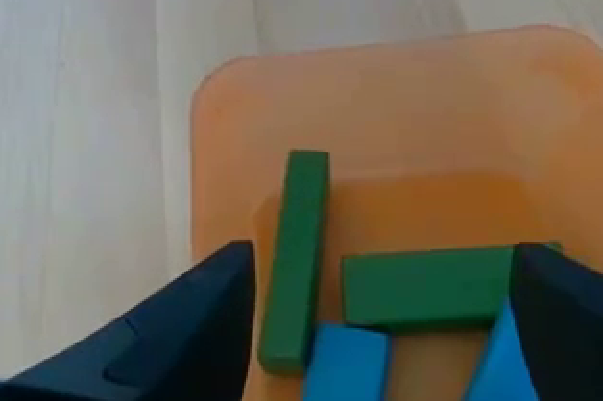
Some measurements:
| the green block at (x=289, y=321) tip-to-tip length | 0.08 m |
